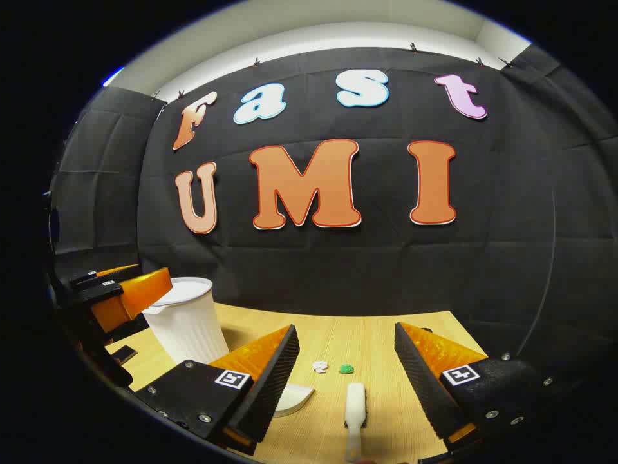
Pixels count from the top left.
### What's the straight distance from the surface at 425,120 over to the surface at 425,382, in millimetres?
I'd say 720 millimetres.

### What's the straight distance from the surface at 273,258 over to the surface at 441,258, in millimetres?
I'd say 549 millimetres.

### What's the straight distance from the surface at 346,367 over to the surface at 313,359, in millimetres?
I'd say 99 millimetres.

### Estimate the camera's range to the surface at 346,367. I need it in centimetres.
36.3 centimetres.

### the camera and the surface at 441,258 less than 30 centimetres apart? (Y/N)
N

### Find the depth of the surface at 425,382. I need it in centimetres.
6.2 centimetres from the camera.

